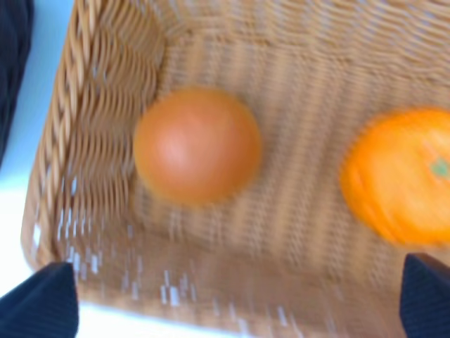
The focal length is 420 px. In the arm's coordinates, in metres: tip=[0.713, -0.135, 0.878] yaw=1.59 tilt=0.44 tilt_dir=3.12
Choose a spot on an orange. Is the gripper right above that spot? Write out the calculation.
Orange: at (197, 144)
Where the gripper would land: (226, 231)
Error right in the image ≈ -0.015 m
Error up in the image ≈ 0.048 m
Image right, in the arm's axes = (cos(yaw), sin(yaw)) = (cos(1.59), sin(1.59)) = (-0.019, 1.000)
Image up, in the arm's axes = (-sin(yaw), cos(yaw)) = (-1.000, -0.019)
Move = error right × image right + error up × image up = -0.015 × (-0.019, 1.000) + 0.048 × (-1.000, -0.019) = (-0.048, -0.016) m
Goal = tip + move = (0.713, -0.135) + (-0.048, -0.016) = (0.665, -0.151) m
Distance to move = √((-0.048)² + (-0.016)²) = 0.051 m
Lined up (within 0.02 m)? 0.051 ≥ 0.02, so no
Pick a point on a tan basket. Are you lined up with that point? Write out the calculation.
Tan basket: at (277, 260)
Where the gripper would land: (226, 231)
Error right in the image ≈ 0.033 m
Error up in the image ≈ -0.020 m
Image right, in the arm's axes = (cos(yaw), sin(yaw)) = (cos(1.59), sin(1.59)) = (-0.019, 1.000)
Image up, in the arm's axes = (-sin(yaw), cos(yaw)) = (-1.000, -0.019)
Move = error right × image right + error up × image up = 0.033 × (-0.019, 1.000) + (-0.020) × (-1.000, -0.019) = (0.019, 0.033) m
Goal = tip + move = (0.713, -0.135) + (0.019, 0.033) = (0.732, -0.102) m
Distance to move = √(0.019² + 0.033²) = 0.038 m
Lined up (within 0.02 m)? 0.038 ≥ 0.02, so no
